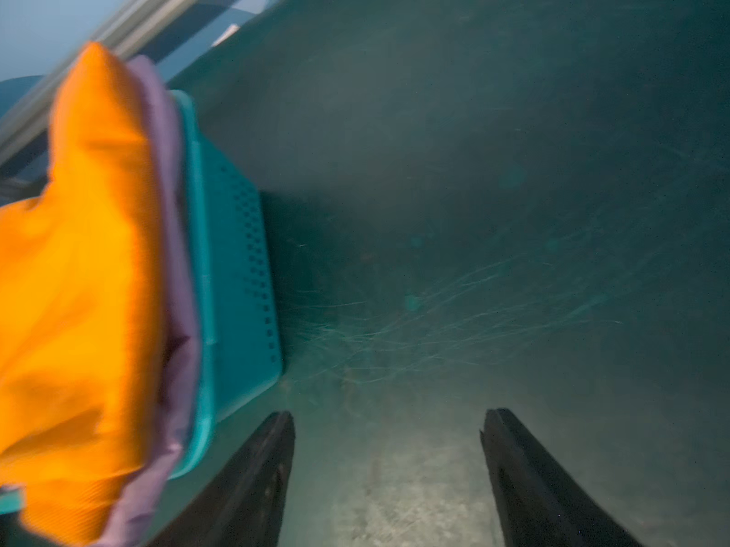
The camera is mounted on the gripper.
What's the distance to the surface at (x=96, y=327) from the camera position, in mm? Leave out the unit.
182
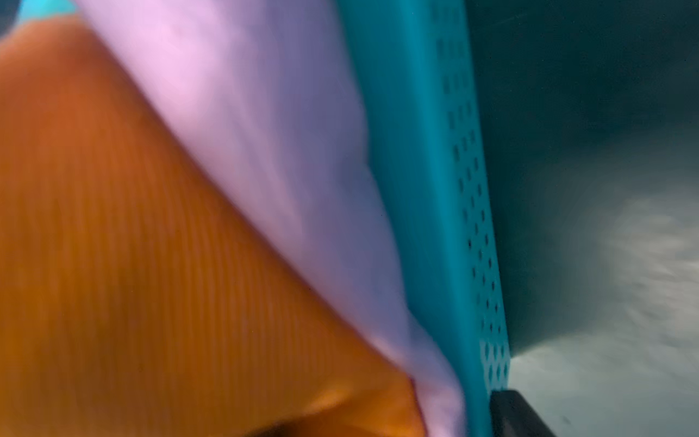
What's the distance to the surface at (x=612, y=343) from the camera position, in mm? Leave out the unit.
144
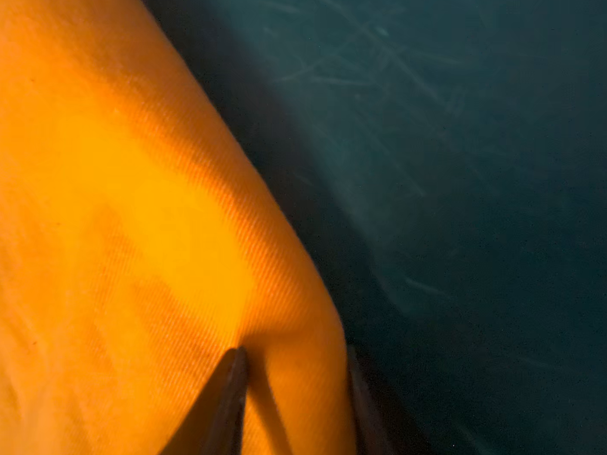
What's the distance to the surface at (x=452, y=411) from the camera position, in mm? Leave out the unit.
86
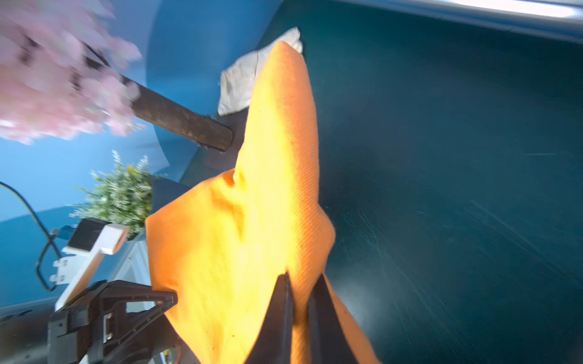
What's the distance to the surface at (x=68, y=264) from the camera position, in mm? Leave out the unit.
218
